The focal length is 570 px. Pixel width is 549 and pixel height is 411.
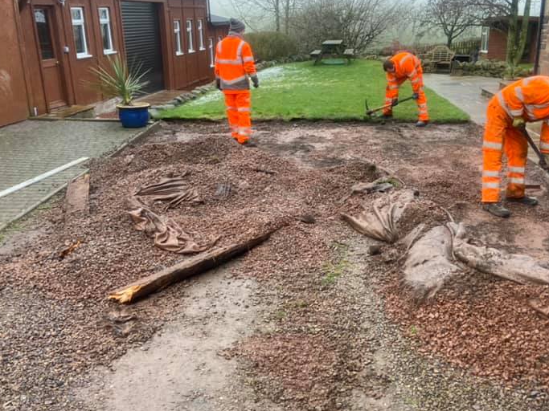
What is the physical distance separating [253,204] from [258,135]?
401cm

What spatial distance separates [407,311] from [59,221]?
392 cm

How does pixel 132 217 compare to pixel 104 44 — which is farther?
pixel 104 44

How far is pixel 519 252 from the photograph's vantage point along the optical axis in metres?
4.91

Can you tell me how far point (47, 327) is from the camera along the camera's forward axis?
411 cm

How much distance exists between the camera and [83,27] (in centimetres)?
1427

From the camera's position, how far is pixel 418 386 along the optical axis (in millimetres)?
3296

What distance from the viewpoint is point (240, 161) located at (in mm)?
7506

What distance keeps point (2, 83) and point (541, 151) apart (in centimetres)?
966

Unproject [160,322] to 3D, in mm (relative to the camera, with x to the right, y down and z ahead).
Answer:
(-815, 839, 4121)

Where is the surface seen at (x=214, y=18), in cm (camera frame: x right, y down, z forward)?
(-263, -824, 2499)

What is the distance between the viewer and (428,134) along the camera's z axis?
9729 millimetres

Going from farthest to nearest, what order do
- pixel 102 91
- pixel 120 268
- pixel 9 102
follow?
1. pixel 102 91
2. pixel 9 102
3. pixel 120 268

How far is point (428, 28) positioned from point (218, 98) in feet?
48.3

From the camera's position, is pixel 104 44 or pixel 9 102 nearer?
pixel 9 102

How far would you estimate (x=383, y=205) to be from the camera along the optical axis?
5778 millimetres

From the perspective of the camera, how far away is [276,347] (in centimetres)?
371

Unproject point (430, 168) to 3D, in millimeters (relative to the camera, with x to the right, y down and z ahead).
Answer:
(2101, -493, 7496)

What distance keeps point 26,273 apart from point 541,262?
425 centimetres

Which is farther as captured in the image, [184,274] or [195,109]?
[195,109]

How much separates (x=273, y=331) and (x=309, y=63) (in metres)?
21.5

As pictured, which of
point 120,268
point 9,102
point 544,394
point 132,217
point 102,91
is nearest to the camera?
point 544,394

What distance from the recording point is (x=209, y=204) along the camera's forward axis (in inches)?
246
